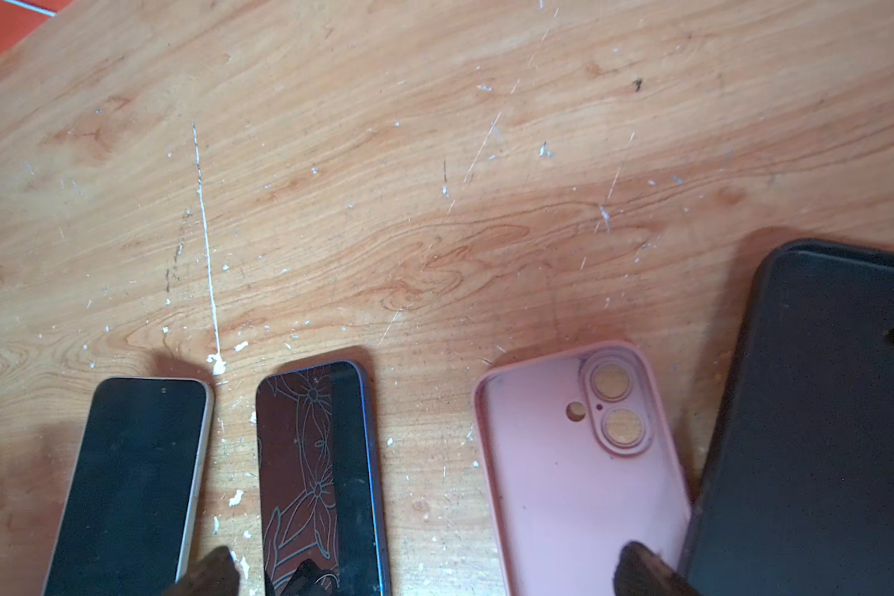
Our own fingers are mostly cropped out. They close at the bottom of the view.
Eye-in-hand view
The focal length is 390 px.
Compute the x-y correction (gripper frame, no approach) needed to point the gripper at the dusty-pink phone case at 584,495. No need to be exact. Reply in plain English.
To center the dusty-pink phone case at 584,495 on the tool axis, the gripper moves 6 cm right and 4 cm down.
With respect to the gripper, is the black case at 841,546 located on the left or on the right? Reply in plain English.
Easy: right.
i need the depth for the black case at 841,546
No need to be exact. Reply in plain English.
Roughly 13 cm.
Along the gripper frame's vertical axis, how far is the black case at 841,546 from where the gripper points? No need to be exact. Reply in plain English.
The up/down move of the end effector in its own frame that lines it up with the black case at 841,546 is 3 cm down.
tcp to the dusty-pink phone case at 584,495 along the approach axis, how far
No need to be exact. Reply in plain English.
6 cm in the pointing direction.
